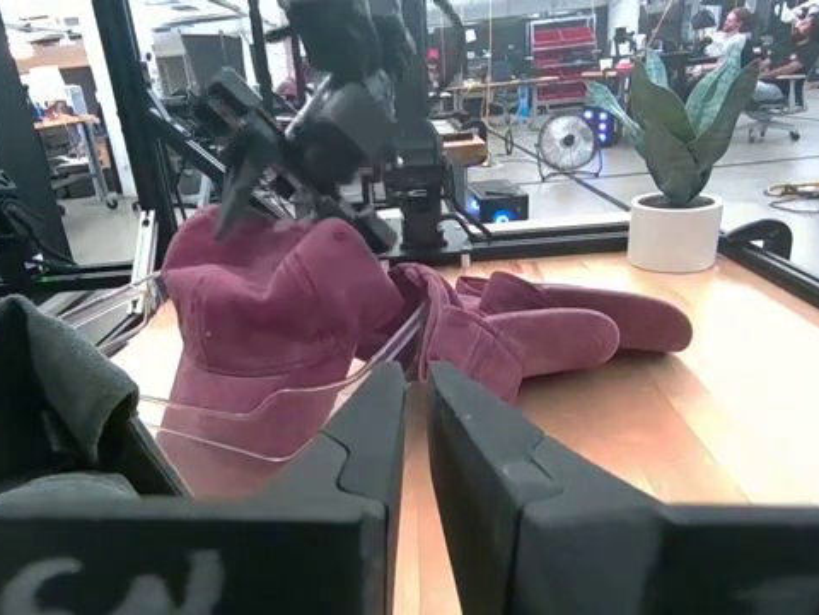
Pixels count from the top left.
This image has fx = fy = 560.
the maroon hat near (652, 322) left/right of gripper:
Right
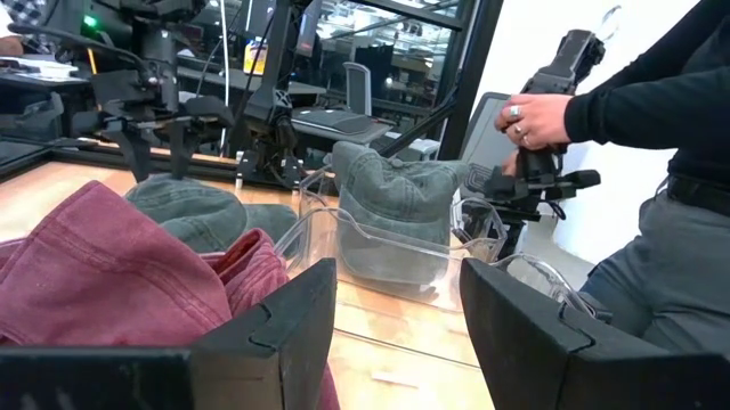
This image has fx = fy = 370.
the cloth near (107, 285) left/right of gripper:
Left
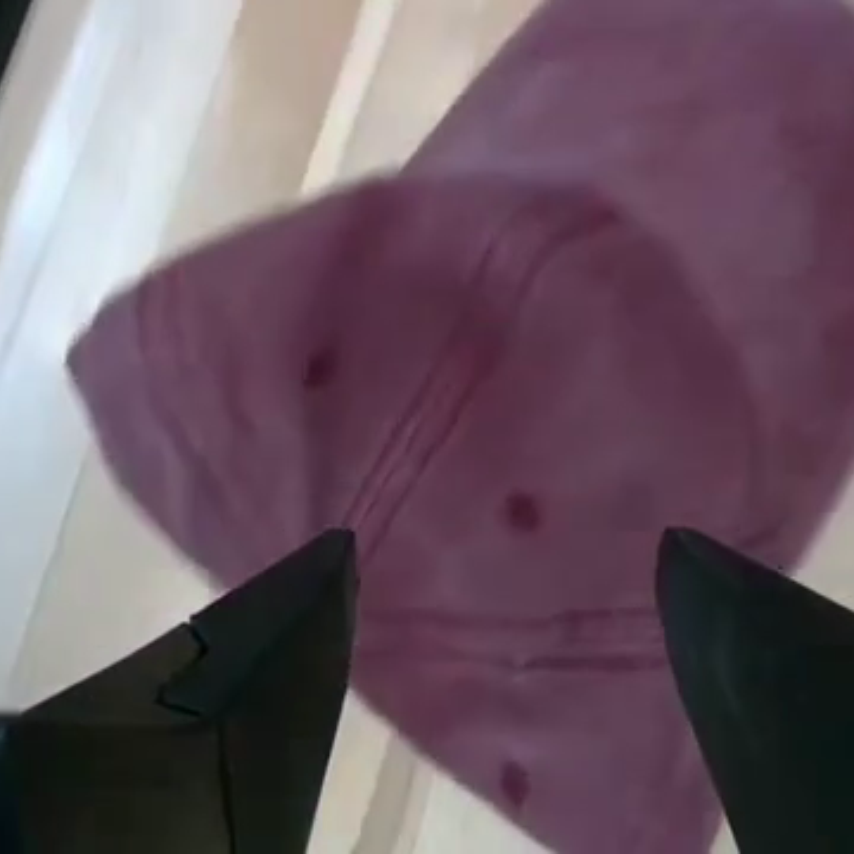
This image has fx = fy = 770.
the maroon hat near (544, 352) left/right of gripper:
Right
